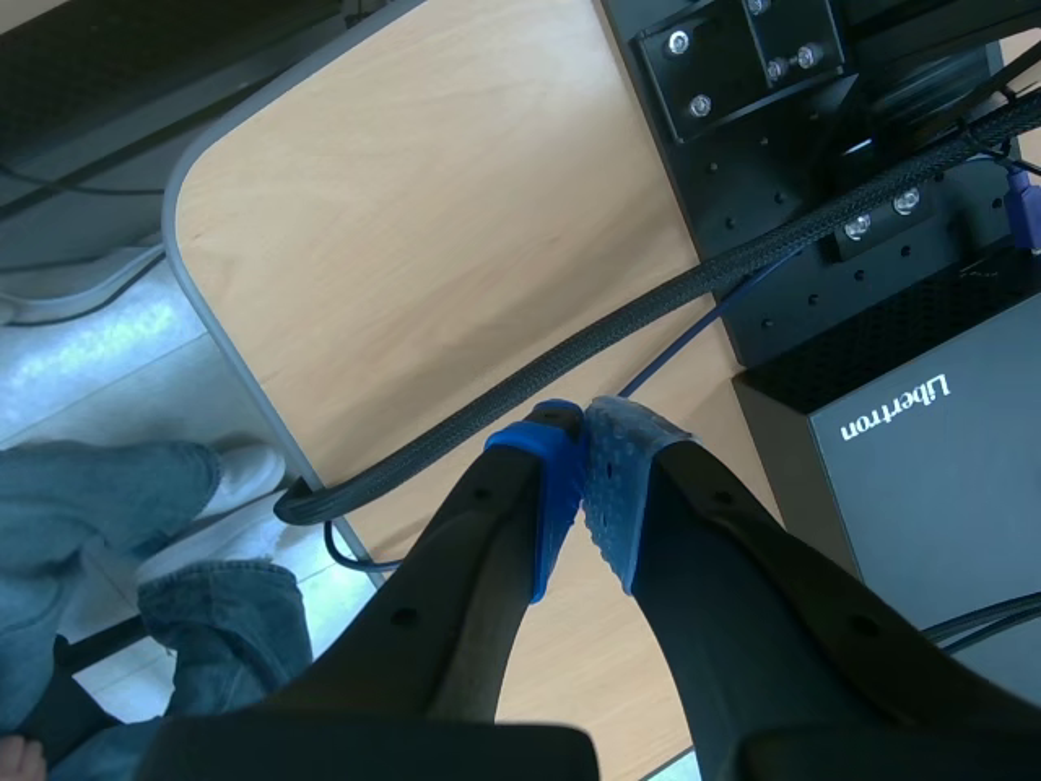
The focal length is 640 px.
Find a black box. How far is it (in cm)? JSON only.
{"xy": [895, 427], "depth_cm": 29.8}
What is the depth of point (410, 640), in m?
0.07
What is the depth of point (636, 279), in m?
0.33
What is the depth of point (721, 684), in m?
0.08
